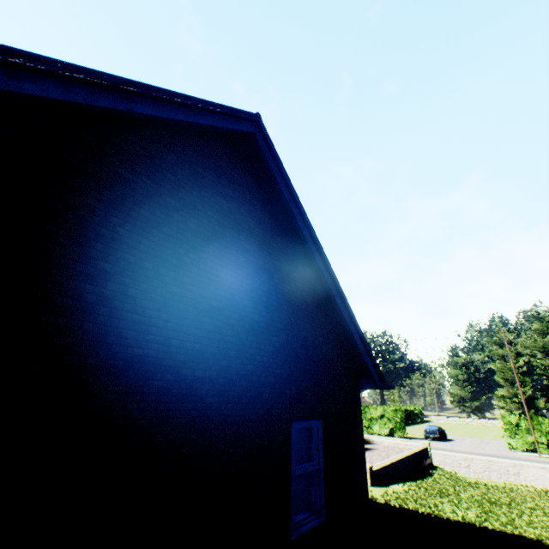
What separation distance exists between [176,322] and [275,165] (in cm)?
362

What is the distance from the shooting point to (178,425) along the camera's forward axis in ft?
10.6

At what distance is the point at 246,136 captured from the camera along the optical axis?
5398 millimetres

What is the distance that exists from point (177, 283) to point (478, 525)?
988 cm

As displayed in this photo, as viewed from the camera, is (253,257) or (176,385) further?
(253,257)

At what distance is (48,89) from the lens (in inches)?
97.4

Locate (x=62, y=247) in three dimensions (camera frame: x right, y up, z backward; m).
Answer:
(-2.11, 0.27, -2.73)

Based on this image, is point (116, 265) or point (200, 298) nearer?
point (116, 265)

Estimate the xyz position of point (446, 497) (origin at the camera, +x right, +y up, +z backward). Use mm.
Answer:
(5850, -7571, -9336)

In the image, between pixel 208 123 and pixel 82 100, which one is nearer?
pixel 82 100

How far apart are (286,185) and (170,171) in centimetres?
237

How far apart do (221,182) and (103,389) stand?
3.57 meters

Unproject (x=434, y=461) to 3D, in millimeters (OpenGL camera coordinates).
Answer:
(11155, -13010, -19141)

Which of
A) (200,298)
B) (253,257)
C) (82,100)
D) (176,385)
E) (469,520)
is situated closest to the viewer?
(82,100)

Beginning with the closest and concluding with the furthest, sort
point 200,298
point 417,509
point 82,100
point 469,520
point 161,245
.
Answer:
point 82,100 < point 161,245 < point 200,298 < point 469,520 < point 417,509

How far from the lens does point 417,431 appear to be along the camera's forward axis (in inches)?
1698

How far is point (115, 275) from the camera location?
3.06 meters

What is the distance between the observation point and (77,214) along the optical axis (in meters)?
2.90

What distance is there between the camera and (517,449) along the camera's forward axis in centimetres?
2747

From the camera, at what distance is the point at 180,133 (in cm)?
433

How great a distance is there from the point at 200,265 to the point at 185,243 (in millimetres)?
379

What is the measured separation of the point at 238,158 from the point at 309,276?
9.75 feet

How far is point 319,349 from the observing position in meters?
6.13
